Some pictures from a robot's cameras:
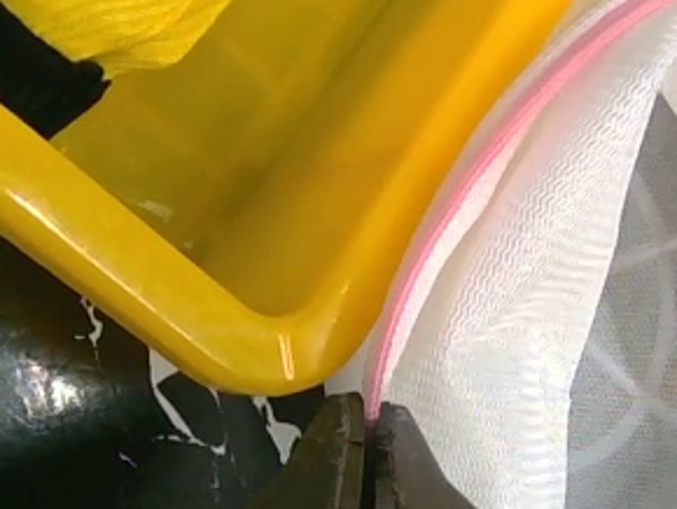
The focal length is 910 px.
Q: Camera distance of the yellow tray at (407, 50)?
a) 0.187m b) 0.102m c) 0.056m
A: a)
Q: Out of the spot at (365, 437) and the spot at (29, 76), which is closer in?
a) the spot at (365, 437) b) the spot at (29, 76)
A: a)
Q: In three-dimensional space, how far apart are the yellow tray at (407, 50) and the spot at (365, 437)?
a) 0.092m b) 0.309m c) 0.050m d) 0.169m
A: a)
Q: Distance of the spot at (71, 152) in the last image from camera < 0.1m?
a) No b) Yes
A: a)
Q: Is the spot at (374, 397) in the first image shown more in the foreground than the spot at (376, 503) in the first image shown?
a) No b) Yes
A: a)
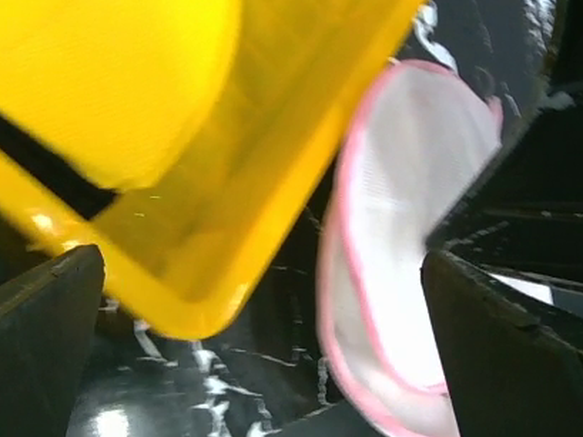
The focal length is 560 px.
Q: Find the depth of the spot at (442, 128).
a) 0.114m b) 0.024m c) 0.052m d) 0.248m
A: d)
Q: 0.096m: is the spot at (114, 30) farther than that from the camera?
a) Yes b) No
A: a)
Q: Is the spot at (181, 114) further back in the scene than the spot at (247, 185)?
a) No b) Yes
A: a)
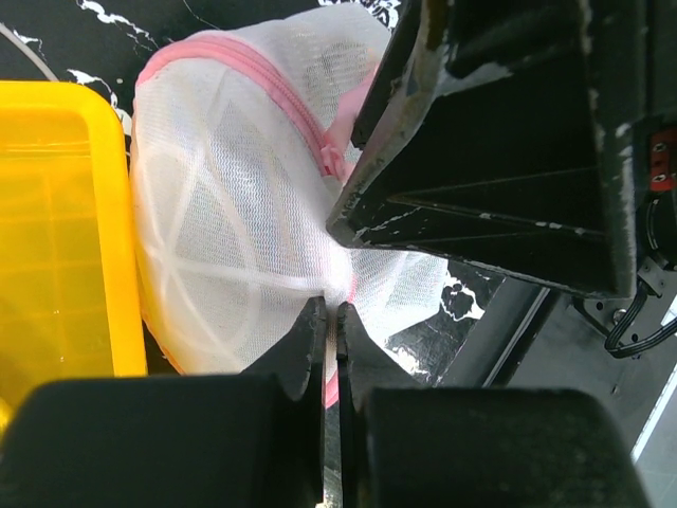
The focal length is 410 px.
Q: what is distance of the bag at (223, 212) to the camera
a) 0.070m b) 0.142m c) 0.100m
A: b)
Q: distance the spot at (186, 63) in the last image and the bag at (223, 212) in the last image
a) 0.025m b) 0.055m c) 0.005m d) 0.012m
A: b)
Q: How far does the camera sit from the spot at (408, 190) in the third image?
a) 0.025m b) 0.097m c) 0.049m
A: b)
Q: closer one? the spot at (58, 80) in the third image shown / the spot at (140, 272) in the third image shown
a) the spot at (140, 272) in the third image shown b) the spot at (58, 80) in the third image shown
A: a)
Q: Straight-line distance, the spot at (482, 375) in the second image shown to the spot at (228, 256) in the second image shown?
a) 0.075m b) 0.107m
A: b)
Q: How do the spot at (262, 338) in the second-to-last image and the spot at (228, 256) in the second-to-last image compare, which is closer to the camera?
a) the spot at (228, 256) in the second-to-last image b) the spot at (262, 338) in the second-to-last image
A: a)
